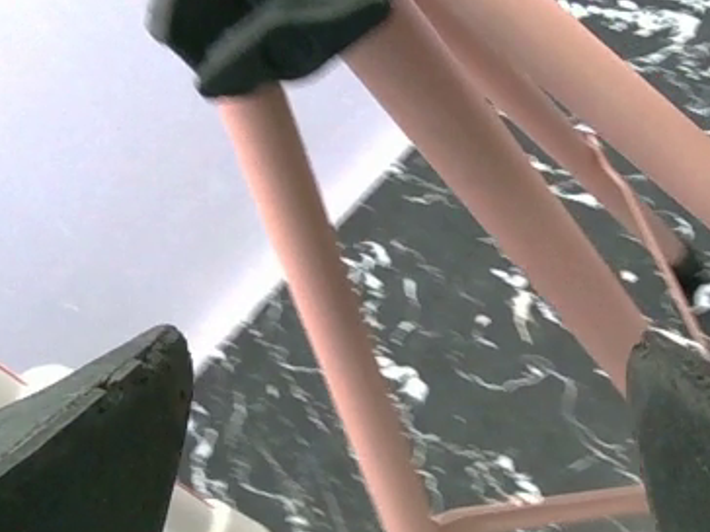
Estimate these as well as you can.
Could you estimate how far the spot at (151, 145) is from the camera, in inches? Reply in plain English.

The camera is separated from the spot at (151, 145) by 24.0 in.

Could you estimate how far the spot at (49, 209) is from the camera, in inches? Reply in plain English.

The camera is separated from the spot at (49, 209) by 23.5 in.

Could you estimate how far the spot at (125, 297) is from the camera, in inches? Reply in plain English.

The camera is separated from the spot at (125, 297) by 25.1 in.

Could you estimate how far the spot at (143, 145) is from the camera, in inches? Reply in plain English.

The camera is separated from the spot at (143, 145) by 23.9 in.

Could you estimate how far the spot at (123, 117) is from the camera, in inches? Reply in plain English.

The camera is separated from the spot at (123, 117) by 23.5 in.

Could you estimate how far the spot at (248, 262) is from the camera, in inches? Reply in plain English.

The camera is separated from the spot at (248, 262) by 26.1 in.

